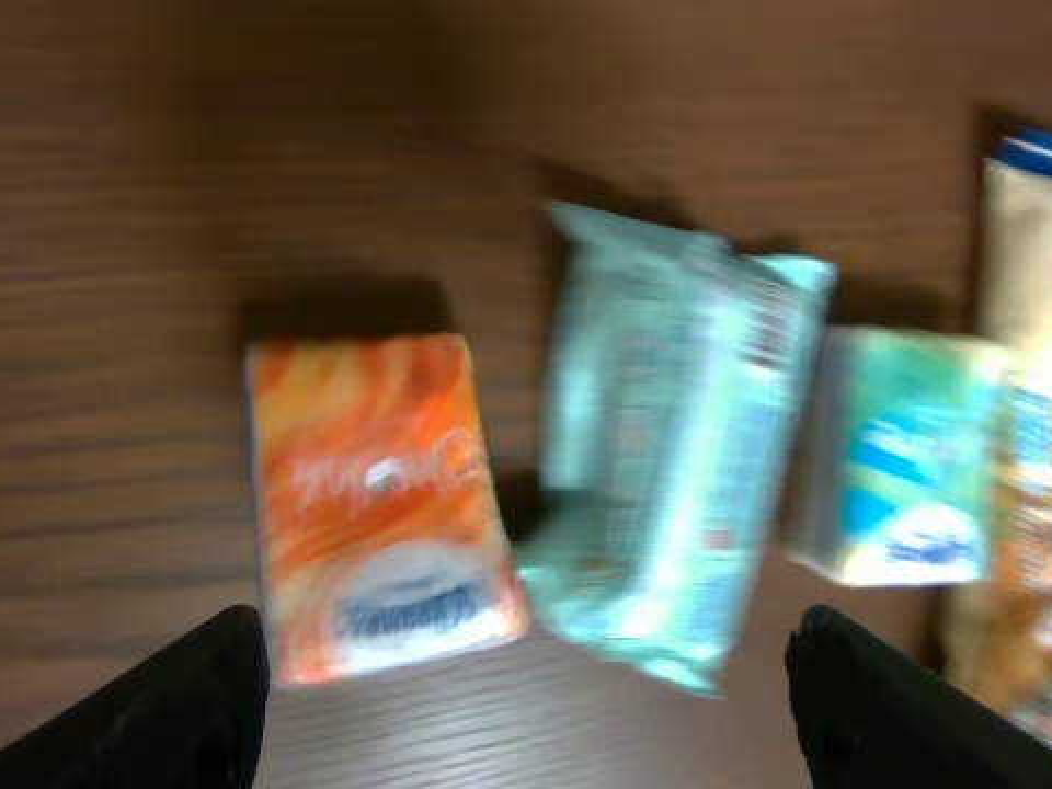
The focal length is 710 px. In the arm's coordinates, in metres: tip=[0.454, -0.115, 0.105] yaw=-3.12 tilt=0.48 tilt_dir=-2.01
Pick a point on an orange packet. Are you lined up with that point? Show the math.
Orange packet: at (393, 592)
Where the gripper would land: (452, 538)
Gap right in the picture ≈ -0.013 m
Gap up in the picture ≈ -0.011 m
Picture right, in the arm's axes = (cos(yaw), sin(yaw)) = (cos(-3.12), sin(-3.12)) = (-1.000, -0.022)
Picture up, in the arm's axes = (-sin(yaw), cos(yaw)) = (0.022, -1.000)
Move = gap right * picture right + gap up * picture up = -0.013 * (-1.000, -0.022) + (-0.011) * (0.022, -1.000) = (0.013, 0.011) m
Goal = tip + move = (0.454, -0.115) + (0.013, 0.011) = (0.467, -0.104) m
Distance to move = sqrt(0.013^2 + 0.011^2) = 0.017 m
Lined up (within 0.02 m)? 0.017 < 0.02, so yes
